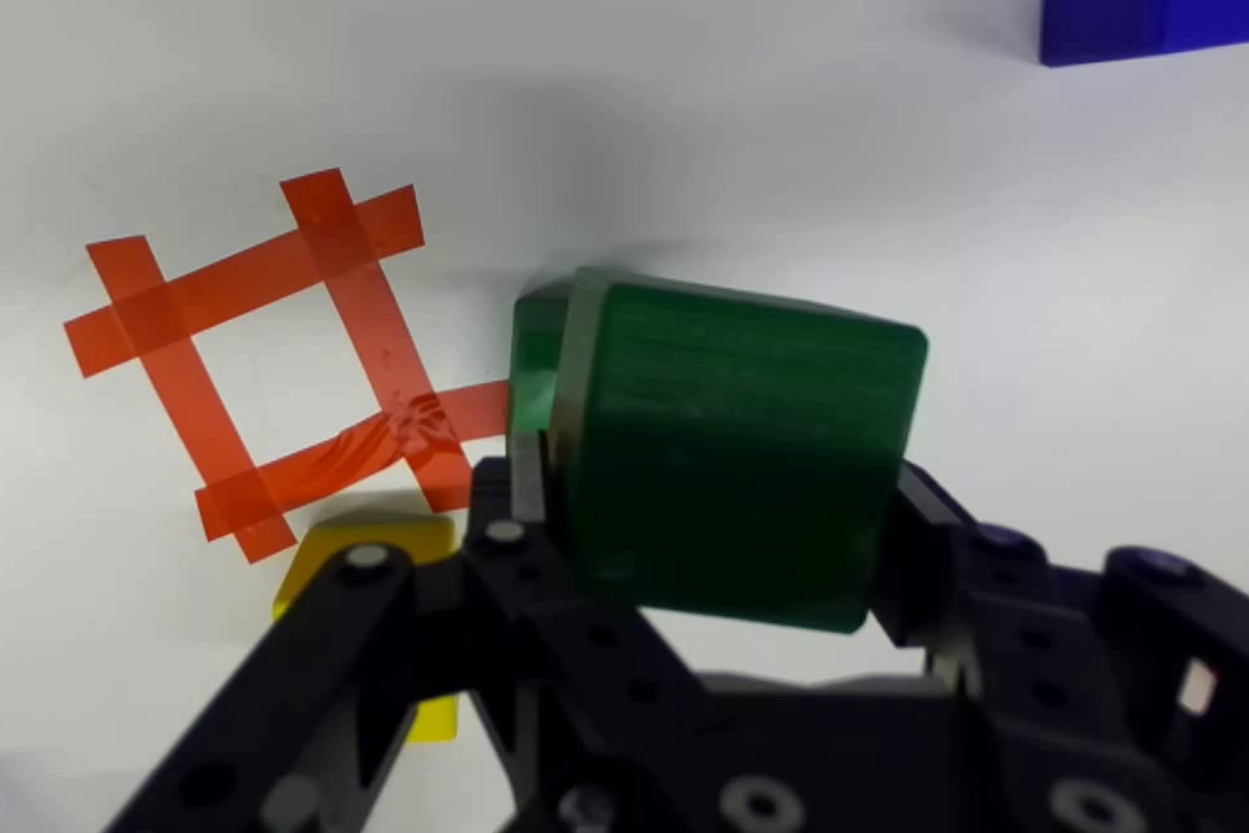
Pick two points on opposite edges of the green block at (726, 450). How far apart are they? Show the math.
True size ≈ 5.2 cm
Opposite edges: (700, 612), (752, 294)
Size in the image = sqrt((752 - 700)^2 + (612 - 294)^2) = 322 px
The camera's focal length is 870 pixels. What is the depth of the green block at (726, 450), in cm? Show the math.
Distance from the camera = focal length * true size / size in the image = 870 * 5.2 / 322 = 14.0 cm
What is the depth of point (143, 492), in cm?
28.6
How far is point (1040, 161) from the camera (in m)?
0.265
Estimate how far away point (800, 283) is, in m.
0.273
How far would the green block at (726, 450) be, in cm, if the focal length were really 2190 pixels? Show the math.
Distance from the camera = focal length * true size / size in the image = 2190 * 5.2 / 322 = 35.4 cm
